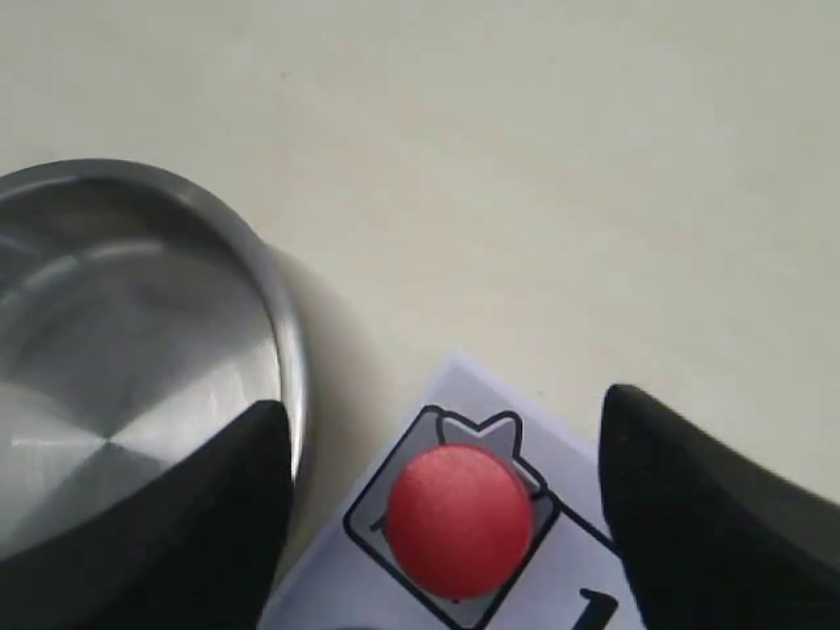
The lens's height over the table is 21.3 centimeters.
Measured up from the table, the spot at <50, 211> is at 3.0 centimeters.
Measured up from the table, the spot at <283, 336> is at 4.4 centimeters.
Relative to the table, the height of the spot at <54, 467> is 0.0 centimeters.
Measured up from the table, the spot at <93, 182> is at 4.1 centimeters.
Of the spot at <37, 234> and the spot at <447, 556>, the spot at <447, 556> is higher.
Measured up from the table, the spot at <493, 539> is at 5.6 centimeters.
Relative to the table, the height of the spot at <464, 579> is 5.6 centimeters.
